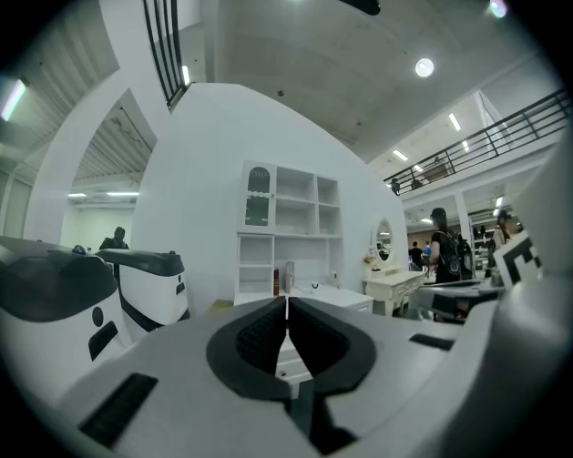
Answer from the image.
the surface at x=321, y=293 distance to camera:
114.0 centimetres.
the surface at x=205, y=153 observed depth:
130.5 centimetres.
camera distance difference the surface at x=377, y=248 vs the surface at x=246, y=276:
54.9 centimetres.
Euclidean the surface at x=179, y=214–the surface at x=377, y=248:
251.5 centimetres.
sensor-to-surface at x=260, y=266 distance:
107.4 centimetres.
depth of the surface at x=179, y=214:
115.2 centimetres.
the surface at x=205, y=252 camera range:
118.3 centimetres.
